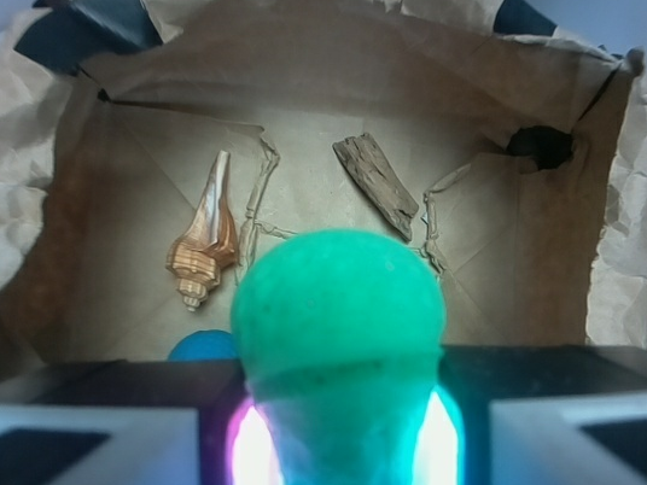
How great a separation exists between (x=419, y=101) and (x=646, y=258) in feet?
0.48

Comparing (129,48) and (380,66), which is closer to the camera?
(129,48)

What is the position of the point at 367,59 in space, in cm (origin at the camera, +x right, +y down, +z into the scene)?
(2.3, -9.5, 20.6)

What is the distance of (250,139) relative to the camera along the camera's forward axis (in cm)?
22.6

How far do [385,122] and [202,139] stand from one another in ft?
0.35

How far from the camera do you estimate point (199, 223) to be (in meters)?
0.20

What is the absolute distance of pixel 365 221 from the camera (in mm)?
231

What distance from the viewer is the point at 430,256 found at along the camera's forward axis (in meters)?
0.23

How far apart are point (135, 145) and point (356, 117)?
126 mm

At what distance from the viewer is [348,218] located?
23.0 cm

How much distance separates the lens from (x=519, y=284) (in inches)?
9.30

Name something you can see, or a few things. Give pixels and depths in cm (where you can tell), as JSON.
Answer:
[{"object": "tan spiral seashell", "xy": [205, 239], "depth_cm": 19.4}, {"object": "crumpled brown paper bag", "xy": [34, 190], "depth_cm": 11.5}, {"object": "partly hidden teal-blue ball", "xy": [203, 346], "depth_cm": 18.6}, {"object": "small emerald-green ball", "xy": [338, 310]}]

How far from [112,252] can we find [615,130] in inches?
9.07

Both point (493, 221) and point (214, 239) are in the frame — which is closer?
point (214, 239)

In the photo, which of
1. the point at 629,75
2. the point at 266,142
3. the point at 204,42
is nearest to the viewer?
the point at 629,75

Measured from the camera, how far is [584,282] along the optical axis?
0.414 ft

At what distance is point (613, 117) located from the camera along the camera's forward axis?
0.12 meters

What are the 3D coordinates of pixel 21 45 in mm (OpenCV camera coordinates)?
(-86, -56, 105)
